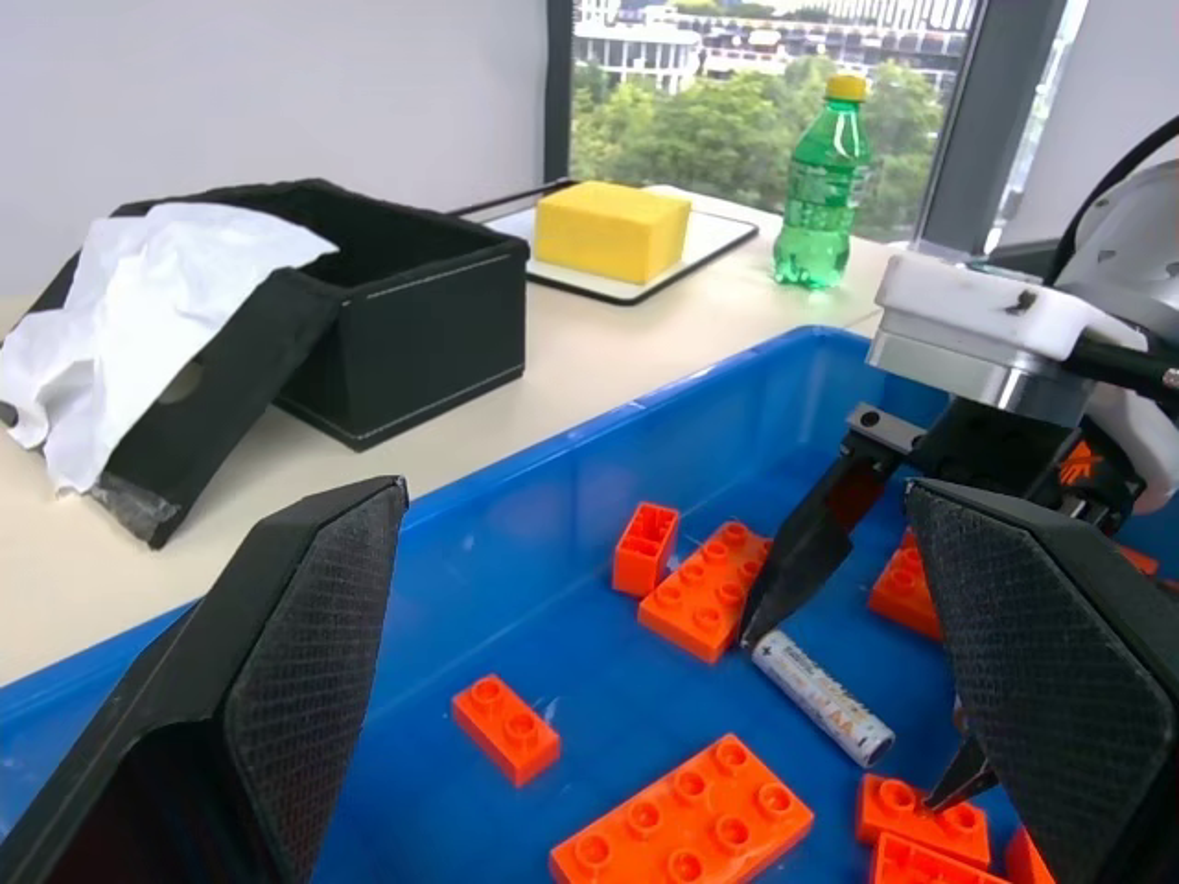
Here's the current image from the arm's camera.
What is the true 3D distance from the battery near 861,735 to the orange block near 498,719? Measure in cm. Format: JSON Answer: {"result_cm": 10.4}
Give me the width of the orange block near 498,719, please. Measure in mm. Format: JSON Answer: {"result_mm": 17}
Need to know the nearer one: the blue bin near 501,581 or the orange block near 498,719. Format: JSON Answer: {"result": "orange block"}
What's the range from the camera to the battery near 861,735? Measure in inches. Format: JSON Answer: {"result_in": 8.1}
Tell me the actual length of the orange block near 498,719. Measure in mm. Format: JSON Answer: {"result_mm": 31}
